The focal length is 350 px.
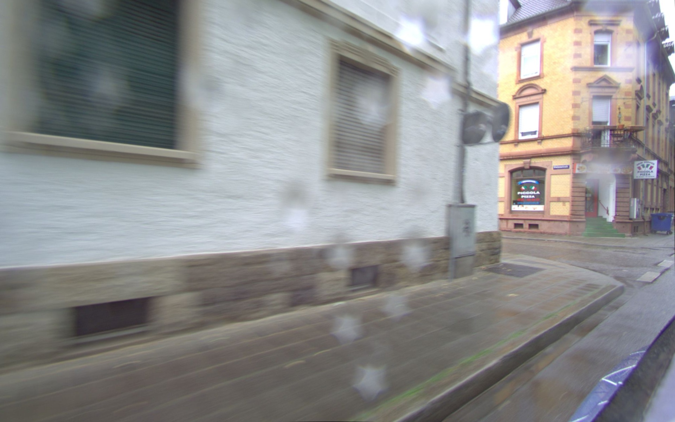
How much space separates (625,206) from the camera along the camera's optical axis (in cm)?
1773

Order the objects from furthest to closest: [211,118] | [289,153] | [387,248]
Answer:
1. [387,248]
2. [289,153]
3. [211,118]

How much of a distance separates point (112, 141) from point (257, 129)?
1.43m

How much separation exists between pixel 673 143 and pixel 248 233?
122 feet

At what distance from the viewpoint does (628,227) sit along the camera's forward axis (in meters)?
17.7

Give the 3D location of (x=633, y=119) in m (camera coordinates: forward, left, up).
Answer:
(17.73, -15.27, 4.26)

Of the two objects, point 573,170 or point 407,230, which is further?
point 573,170

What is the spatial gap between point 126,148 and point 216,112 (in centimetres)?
92

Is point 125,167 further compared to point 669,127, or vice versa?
point 669,127

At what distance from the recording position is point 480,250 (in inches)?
310

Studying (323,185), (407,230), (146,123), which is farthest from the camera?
(407,230)

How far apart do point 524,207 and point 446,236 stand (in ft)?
52.2

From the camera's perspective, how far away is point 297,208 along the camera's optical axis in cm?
438

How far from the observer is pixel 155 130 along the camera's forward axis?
3.41m

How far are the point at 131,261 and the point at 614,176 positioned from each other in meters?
22.2

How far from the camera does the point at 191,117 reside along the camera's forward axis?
3.49 metres

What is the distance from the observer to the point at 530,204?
64.1 ft

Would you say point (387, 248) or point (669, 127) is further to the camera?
point (669, 127)

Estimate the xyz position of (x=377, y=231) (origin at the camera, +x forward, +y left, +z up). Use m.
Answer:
(5.31, -0.67, -0.35)

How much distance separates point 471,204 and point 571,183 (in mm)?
14692

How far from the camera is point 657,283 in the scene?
7196mm

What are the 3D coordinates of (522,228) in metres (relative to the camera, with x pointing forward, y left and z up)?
(19.69, -10.67, -1.13)

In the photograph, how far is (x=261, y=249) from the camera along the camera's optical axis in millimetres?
4038
